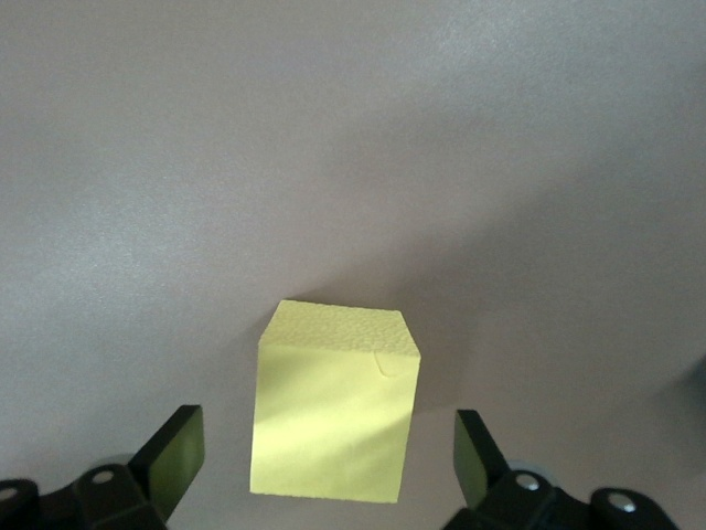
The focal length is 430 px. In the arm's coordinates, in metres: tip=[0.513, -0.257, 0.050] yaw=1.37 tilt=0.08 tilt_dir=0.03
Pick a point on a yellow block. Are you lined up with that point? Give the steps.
Yellow block: at (337, 367)
Going straight down, the gripper lands at: (329, 431)
Error right in the picture ≈ 0.004 m
Error up in the picture ≈ 0.027 m
Picture right, in the arm's axes = (cos(yaw), sin(yaw)) = (cos(1.37), sin(1.37)) = (0.199, 0.980)
Picture up, in the arm's axes = (-sin(yaw), cos(yaw)) = (-0.980, 0.199)
Move = error right · picture right + error up · picture up = 0.004 · (0.199, 0.980) + 0.027 · (-0.980, 0.199) = (-0.026, 0.009) m
New position = tip + move = (0.513, -0.257) + (-0.026, 0.009) = (0.487, -0.248) m
Distance to move = √((-0.026)² + 0.009²) = 0.028 m
Lined up (within 0.02 m)? 0.028 ≥ 0.02, so no
